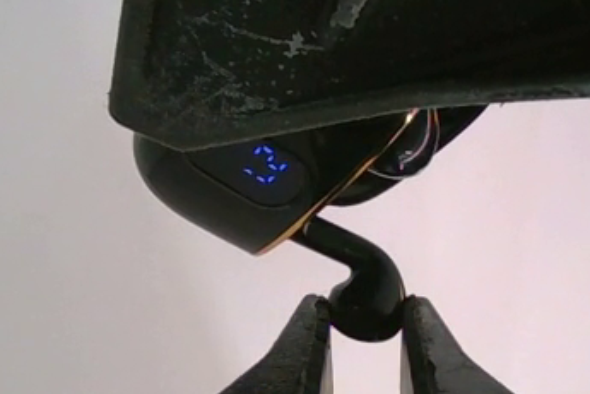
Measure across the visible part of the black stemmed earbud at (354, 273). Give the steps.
Physical span: about 2.5 cm
Edge pixels: (331, 223), (385, 340)
Span in the image = sqrt((385 - 331)^2 + (340 - 223)^2) = 129 px
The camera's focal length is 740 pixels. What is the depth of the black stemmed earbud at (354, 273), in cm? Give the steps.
Depth = focal length * physical span / span in the image = 740 * 2.5 / 129 = 14.3 cm
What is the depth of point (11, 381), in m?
0.691
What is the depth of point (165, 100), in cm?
10.1
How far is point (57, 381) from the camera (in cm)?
70.4
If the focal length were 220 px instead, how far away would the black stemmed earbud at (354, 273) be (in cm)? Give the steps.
Depth = focal length * physical span / span in the image = 220 * 2.5 / 129 = 4.3 cm
